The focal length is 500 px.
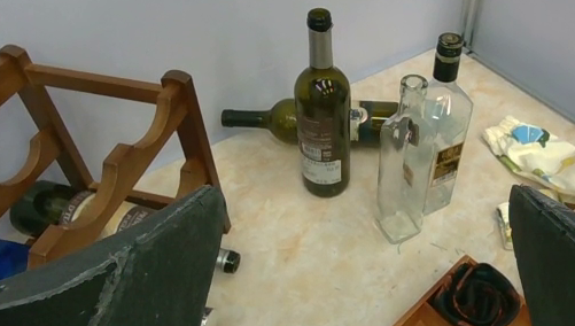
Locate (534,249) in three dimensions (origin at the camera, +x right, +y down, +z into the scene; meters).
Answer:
(0.063, 0.022, 0.119)

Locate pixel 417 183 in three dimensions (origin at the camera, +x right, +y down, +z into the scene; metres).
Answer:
(0.170, 0.026, 0.634)

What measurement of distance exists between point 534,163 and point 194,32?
1.813ft

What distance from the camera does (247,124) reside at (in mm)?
836

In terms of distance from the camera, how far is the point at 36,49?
65.1 centimetres

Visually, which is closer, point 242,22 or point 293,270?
point 293,270

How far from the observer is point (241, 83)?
2.742 feet

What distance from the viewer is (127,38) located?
2.287 feet

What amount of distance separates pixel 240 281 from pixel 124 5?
38.8 centimetres

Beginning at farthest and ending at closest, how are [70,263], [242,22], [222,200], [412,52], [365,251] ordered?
[412,52]
[242,22]
[365,251]
[222,200]
[70,263]

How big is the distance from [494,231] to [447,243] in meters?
0.074

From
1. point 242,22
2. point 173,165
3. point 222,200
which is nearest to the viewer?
point 222,200

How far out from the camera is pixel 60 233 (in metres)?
0.414

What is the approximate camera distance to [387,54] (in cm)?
97.0

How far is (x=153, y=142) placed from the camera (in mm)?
513

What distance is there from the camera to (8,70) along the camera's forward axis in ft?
1.971

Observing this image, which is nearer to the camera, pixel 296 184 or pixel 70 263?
pixel 70 263

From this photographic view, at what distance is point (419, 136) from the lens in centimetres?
57.7

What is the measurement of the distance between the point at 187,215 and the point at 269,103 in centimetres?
77.9

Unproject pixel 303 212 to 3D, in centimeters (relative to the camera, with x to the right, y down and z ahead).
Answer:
(2.6, 7.2, 74.0)

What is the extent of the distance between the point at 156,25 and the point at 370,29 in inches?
15.42

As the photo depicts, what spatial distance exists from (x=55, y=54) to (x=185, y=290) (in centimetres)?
62.6

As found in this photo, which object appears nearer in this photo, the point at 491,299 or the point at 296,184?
the point at 491,299
